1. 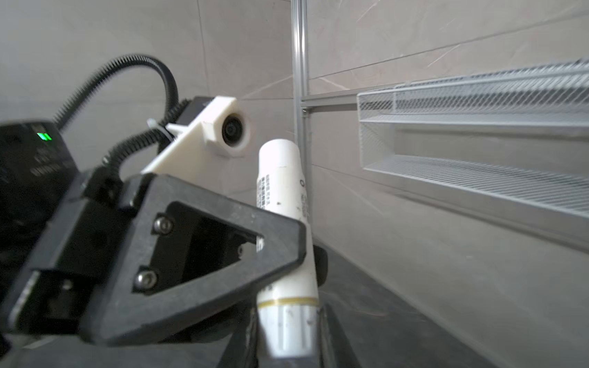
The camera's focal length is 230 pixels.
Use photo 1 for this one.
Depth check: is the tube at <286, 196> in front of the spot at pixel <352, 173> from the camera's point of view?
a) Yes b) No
a) Yes
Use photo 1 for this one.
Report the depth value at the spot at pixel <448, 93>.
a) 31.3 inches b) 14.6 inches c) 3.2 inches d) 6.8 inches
b) 14.6 inches
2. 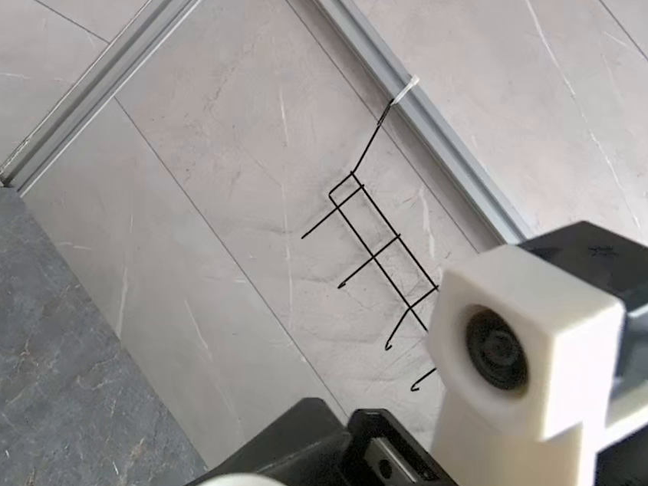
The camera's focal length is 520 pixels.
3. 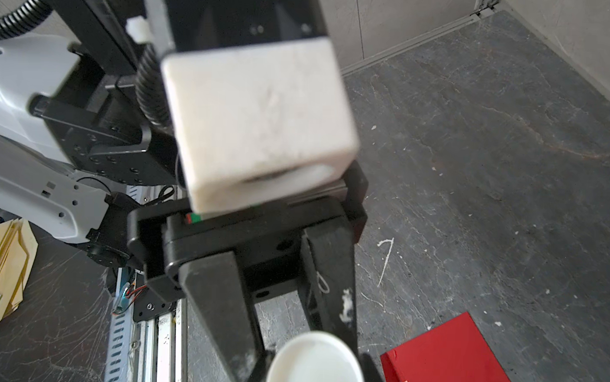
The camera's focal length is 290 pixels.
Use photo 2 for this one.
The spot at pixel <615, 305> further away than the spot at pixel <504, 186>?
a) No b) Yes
a) No
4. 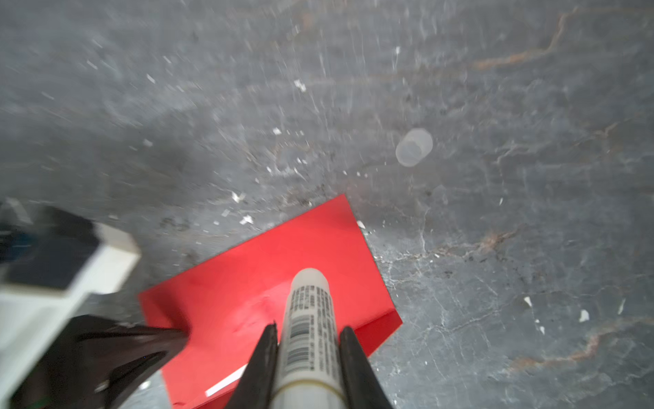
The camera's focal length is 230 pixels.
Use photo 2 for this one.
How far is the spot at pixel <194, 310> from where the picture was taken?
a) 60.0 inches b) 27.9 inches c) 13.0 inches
b) 27.9 inches
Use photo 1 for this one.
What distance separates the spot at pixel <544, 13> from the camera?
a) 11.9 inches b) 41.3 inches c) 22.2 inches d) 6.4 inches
a) 11.9 inches
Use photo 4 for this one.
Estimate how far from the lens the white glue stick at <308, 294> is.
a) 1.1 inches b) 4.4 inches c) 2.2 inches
b) 4.4 inches
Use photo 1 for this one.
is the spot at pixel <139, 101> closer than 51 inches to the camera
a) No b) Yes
b) Yes
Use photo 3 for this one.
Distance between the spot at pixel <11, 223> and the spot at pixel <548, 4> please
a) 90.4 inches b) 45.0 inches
b) 45.0 inches
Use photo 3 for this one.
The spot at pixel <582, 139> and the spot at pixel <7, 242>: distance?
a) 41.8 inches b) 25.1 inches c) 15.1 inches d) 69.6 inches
a) 41.8 inches
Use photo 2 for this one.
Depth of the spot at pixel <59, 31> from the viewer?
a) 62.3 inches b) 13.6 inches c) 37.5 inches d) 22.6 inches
d) 22.6 inches
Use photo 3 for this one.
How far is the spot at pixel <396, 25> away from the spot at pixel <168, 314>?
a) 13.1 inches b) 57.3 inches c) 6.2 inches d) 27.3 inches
d) 27.3 inches
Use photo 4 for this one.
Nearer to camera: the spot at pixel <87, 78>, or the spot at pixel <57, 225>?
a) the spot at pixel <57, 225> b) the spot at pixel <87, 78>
a) the spot at pixel <57, 225>
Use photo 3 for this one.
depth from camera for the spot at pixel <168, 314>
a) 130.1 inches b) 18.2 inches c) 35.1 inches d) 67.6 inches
b) 18.2 inches
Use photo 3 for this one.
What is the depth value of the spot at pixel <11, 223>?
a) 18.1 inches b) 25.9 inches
b) 25.9 inches
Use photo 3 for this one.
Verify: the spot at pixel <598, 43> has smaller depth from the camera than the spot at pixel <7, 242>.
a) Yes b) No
a) Yes
